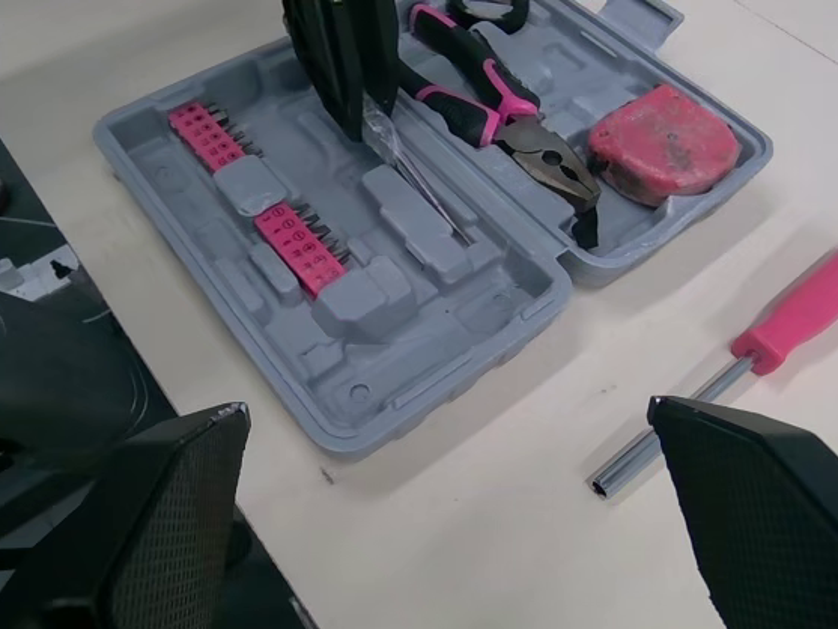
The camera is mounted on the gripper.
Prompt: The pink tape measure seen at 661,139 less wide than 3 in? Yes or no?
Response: Yes.

